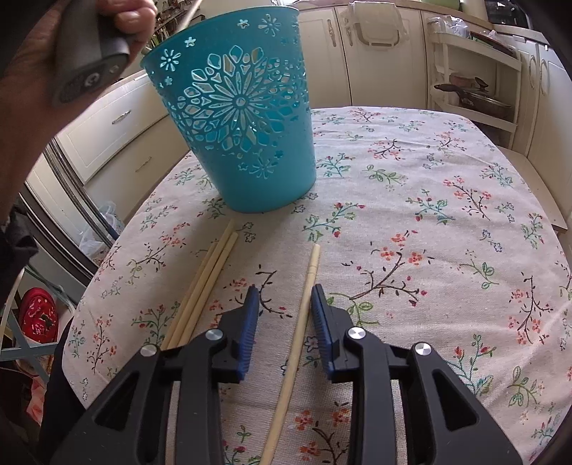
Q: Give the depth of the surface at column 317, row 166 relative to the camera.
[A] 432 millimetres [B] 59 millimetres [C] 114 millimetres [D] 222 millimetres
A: [D]
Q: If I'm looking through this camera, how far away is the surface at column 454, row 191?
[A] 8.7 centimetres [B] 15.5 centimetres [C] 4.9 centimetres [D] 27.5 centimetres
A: [B]
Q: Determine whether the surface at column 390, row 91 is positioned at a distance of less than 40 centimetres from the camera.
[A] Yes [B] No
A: [B]
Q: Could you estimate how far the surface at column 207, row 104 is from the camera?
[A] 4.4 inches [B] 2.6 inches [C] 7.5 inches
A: [A]
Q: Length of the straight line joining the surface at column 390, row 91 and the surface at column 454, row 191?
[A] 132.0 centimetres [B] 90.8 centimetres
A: [B]
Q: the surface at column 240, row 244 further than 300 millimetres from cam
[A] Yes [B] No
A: [B]
